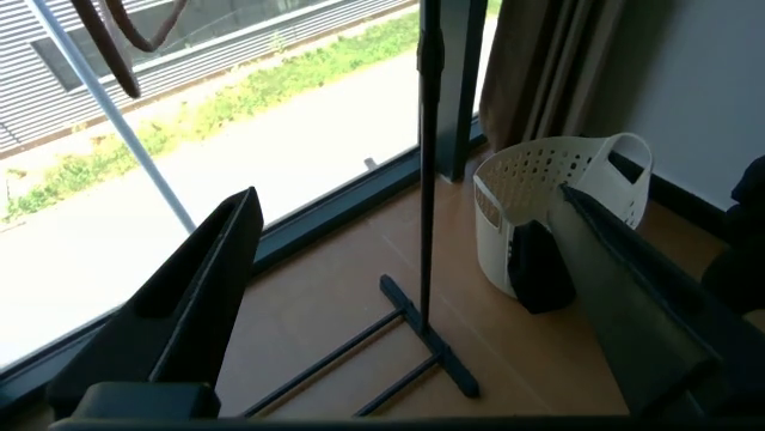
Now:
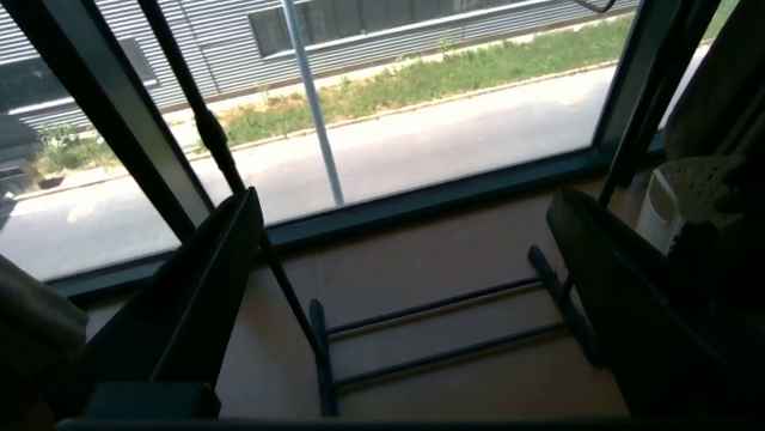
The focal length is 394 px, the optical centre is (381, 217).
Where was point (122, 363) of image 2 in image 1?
on the gripper
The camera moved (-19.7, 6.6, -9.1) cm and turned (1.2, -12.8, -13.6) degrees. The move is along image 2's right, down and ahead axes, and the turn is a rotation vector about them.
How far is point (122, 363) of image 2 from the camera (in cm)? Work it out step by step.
In image 1: it moves with the camera, so can't triangulate
Depth: about 12.7 cm
